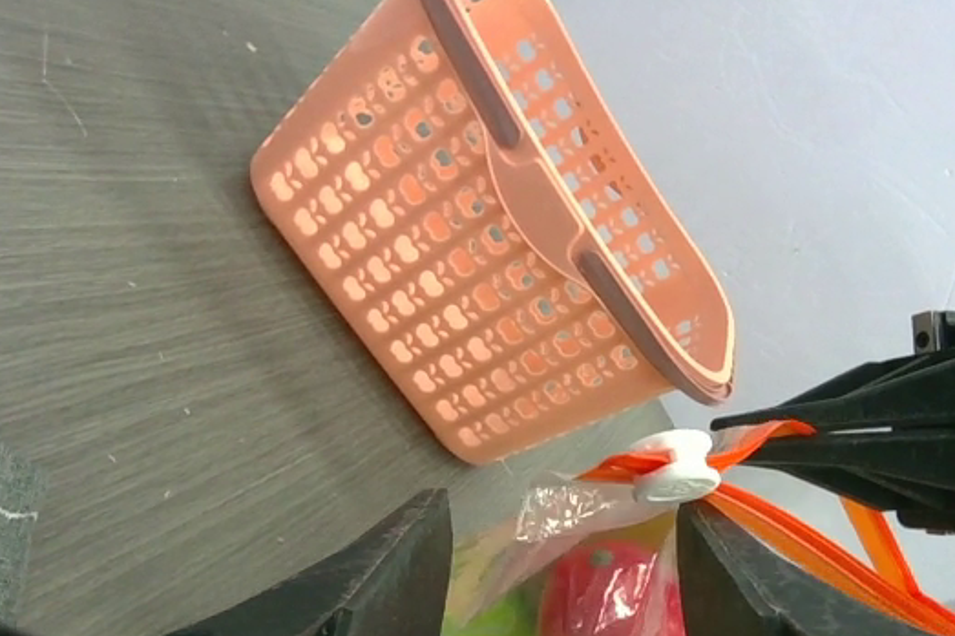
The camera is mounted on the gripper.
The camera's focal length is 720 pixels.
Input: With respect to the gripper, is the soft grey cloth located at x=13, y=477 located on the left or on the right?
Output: Should be left.
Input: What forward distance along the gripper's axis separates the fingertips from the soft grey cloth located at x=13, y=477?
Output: Approximately 4.9 cm.
